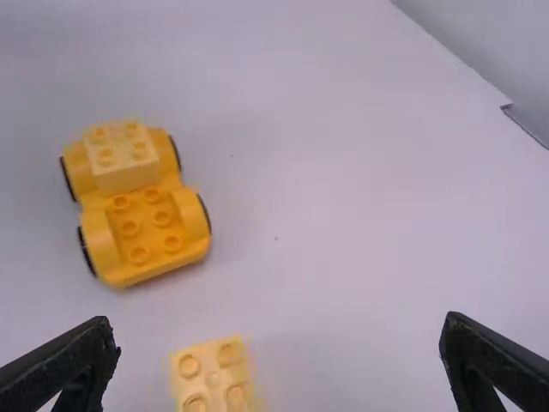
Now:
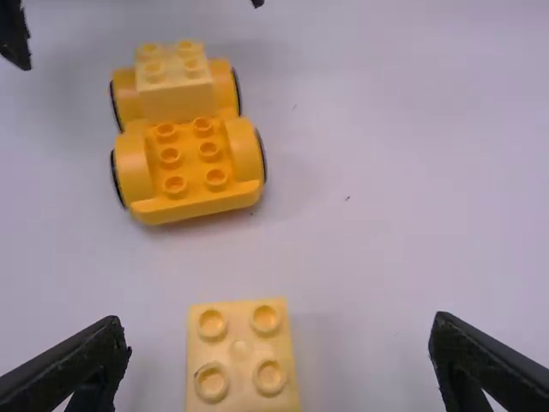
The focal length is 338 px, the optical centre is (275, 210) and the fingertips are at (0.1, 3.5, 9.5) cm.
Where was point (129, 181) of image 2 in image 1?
[99, 256]
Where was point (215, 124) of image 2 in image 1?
[163, 191]
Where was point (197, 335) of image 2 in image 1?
[179, 375]
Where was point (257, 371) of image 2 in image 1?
[227, 394]
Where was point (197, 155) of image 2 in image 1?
[152, 224]
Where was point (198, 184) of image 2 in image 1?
[158, 250]
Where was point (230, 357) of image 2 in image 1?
[206, 387]
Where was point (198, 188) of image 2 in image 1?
[158, 253]
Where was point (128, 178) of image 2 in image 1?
[98, 253]
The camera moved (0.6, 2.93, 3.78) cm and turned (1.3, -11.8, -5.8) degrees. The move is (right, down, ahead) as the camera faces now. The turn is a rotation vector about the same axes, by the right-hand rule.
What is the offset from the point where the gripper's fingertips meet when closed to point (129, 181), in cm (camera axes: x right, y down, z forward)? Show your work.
Same point in image 1: (99, 256)
Lens distortion: small
Corrected for the turn = (99, 256) rotated by (-1.3, 11.8, 5.8) degrees = (176, 247)
Parallax in y = 247 − 181 = 66 px
Pixels from centre = 247 − 210 = 37 px
Depth = (focal length × move down − pixels from centre × move ahead) ÷ parallax = (338 × 2.93 − 37 × 3.78) ÷ 66 = (990.34 − 139.86) ÷ 66 = 850.48 ÷ 66 = 12.9 cm
Right of the camera = (x − centre x) × depth ÷ focal length = (129 − 275) × 12.9 ÷ 338 = -5.6 cm
Down from the camera = (y − centre y) × depth ÷ focal length = (181 − 210) × 12.9 ÷ 338 = -1.1 cm
From the fingertips = (right, down, depth) − fingertips = (-5.6, -1.1, 12.9) − (0.1, 3.5, 9.5) = (-5.7, -4.6, 3.4) cm
Is that point where the fingertips would close? no
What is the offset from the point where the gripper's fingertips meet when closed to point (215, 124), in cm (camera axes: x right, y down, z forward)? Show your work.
Same point in image 1: (163, 191)
Lens distortion: small
Corrected for the turn = (163, 191) rotated by (-1.3, 11.8, 5.8) degrees = (238, 192)
Parallax in y = 192 − 124 = 68 px
Pixels from centre = 192 − 210 = -18 px
Depth = (focal length × move down − pixels from centre × move ahead) ÷ parallax = (338 × 2.93 − (-18) × 3.78) ÷ 68 = (990.34 − (-68.04)) ÷ 68 = 1058.38 ÷ 68 = 15.6 cm
Right of the camera = (x − centre x) × depth ÷ focal length = (215 − 275) × 15.6 ÷ 338 = -2.8 cm
Down from the camera = (y − centre y) × depth ÷ focal length = (124 − 210) × 15.6 ÷ 338 = -4.0 cm
From the fingertips = (right, down, depth) − fingertips = (-2.8, -4.0, 15.6) − (0.1, 3.5, 9.5) = (-2.9, -7.5, 6.1) cm
Is that point where the fingertips would close? no
